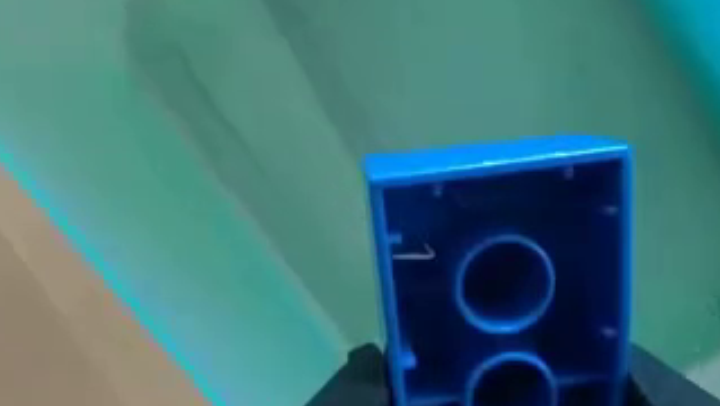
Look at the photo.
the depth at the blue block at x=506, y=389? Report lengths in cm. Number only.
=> 9.6
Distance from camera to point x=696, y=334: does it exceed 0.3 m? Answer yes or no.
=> No.
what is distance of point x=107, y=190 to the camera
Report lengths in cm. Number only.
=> 19.3
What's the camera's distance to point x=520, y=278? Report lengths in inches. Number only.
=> 3.6
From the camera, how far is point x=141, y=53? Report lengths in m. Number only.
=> 0.187
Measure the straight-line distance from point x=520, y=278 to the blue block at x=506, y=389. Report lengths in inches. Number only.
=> 0.6
